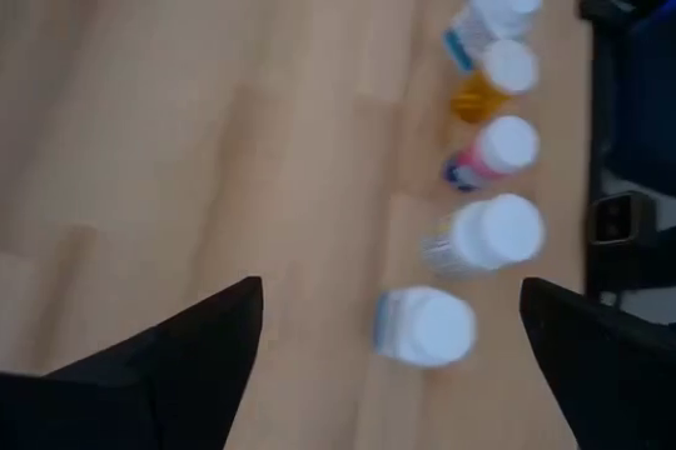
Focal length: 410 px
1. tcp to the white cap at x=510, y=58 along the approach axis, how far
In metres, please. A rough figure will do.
It's 0.25 m.
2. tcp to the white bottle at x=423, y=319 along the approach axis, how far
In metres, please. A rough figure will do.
It's 0.12 m.
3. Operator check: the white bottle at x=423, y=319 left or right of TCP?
I'm going with right.
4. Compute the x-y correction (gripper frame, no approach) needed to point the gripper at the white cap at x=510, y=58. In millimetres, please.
Move the gripper 108 mm to the right and 74 mm up.
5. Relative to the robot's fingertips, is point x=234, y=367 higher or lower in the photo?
Point x=234, y=367 is lower in the photo.
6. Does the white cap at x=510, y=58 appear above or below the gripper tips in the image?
The white cap at x=510, y=58 appears above the gripper tips in the image.
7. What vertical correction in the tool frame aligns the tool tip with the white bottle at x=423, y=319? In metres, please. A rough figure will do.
It's 0.08 m down in the gripper's frame.
